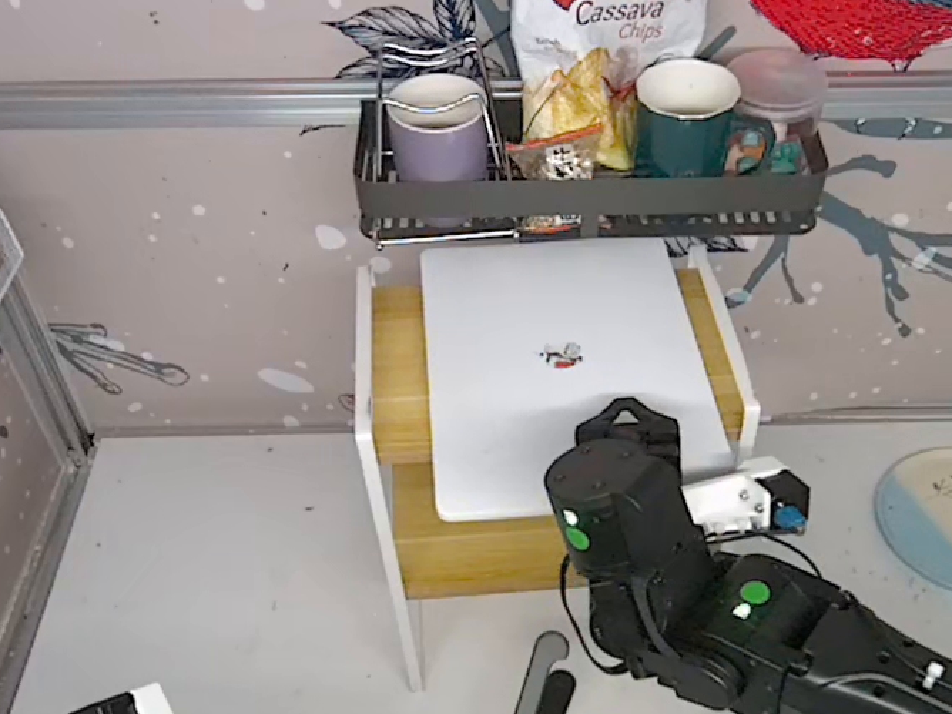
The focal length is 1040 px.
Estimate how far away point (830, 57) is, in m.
0.97
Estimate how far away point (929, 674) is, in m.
0.51
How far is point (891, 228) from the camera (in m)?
1.12
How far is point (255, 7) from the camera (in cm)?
91.9
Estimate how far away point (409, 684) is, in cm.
99.8
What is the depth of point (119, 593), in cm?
108.7
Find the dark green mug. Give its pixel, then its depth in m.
(686, 114), 0.812 m
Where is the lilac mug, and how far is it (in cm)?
(436, 120), 82.2 cm
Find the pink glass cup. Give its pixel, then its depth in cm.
(785, 87), 86.1 cm
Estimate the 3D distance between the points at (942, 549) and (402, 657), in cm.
59.2
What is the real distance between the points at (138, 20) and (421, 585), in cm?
55.6
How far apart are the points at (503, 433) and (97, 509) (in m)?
0.65
